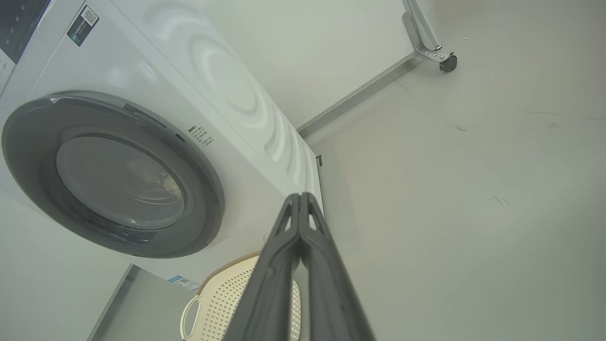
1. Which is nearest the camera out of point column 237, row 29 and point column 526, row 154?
Point column 526, row 154
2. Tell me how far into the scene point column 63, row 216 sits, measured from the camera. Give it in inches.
22 in
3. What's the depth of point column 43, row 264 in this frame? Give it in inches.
40 in
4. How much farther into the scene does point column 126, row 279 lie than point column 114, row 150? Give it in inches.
35 in
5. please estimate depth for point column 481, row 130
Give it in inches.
24 in
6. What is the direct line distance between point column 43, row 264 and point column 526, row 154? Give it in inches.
71 in
